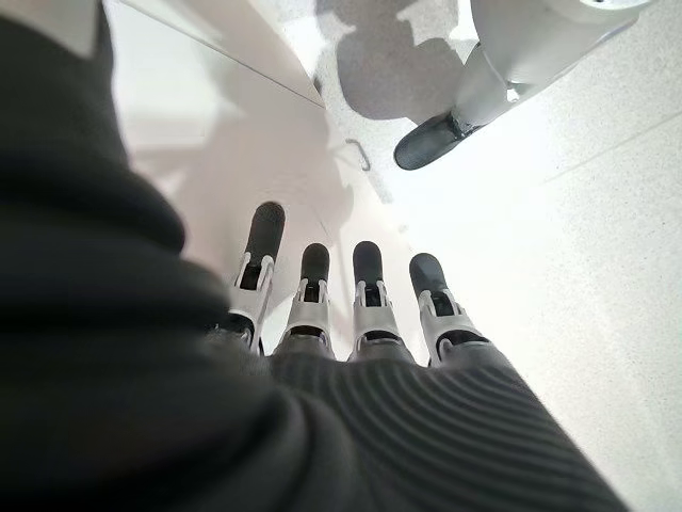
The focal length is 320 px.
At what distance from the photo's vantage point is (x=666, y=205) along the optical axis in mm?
490

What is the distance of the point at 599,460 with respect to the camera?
0.64 metres

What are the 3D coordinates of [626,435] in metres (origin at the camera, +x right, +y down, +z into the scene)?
(0.622, 0.353, 0.613)

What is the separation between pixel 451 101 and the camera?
0.53 metres

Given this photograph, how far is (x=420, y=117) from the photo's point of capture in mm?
544

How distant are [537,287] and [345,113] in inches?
18.48

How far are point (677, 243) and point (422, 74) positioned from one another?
50.0cm

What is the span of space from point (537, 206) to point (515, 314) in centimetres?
20.3

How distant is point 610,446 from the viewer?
626mm

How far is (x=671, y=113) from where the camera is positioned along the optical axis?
0.46 m

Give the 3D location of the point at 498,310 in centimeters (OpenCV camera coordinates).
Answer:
(35.2, 10.0, 60.4)

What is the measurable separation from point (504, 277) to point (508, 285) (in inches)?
0.66

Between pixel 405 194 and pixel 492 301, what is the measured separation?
262 mm

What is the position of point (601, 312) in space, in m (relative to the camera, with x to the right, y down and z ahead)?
(0.516, 0.096, 0.563)

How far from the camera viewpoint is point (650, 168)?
0.48 metres

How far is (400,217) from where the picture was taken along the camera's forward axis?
59.8cm

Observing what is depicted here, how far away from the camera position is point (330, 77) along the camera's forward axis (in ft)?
1.83

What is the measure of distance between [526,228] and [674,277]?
0.25m
